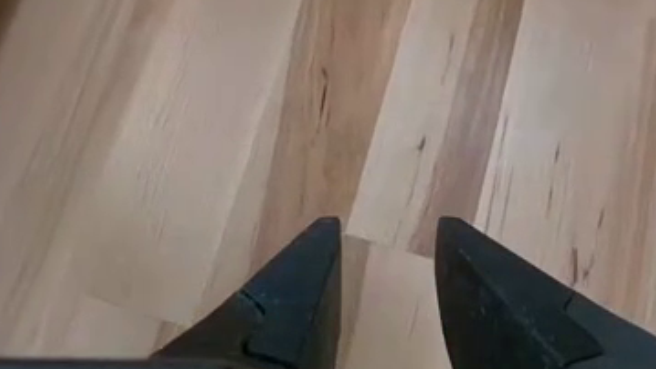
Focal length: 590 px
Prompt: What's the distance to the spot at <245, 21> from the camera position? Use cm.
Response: 24.4 cm.

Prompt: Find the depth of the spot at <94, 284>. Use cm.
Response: 22.6 cm.

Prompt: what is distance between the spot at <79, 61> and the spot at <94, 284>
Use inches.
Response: 3.7 in.

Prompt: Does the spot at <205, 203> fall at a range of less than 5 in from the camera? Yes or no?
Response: No.

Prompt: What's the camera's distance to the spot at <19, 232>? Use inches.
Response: 9.2 in.

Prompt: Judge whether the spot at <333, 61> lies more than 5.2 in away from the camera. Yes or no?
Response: Yes.

